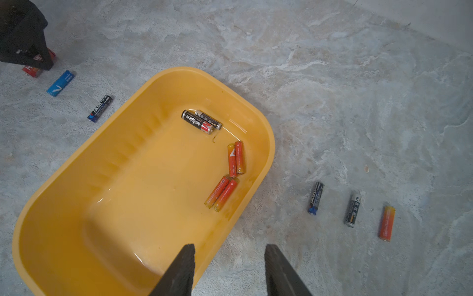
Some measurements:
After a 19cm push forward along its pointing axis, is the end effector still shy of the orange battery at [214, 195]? no
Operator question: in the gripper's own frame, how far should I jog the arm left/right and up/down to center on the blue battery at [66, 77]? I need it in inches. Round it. left by 10in; up by 3in
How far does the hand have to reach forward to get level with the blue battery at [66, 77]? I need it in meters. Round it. approx. 0.22m
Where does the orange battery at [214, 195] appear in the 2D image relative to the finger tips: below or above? above
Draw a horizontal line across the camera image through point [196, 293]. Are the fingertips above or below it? above
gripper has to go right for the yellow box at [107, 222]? no
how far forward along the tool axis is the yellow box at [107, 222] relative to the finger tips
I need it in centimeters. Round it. approx. 9cm
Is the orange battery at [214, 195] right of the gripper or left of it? left
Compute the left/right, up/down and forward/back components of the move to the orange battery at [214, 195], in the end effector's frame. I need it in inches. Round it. left by 1in; down by 2in; forward by 5in
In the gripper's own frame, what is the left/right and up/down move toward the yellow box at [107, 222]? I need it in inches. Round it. left by 6in; down by 3in
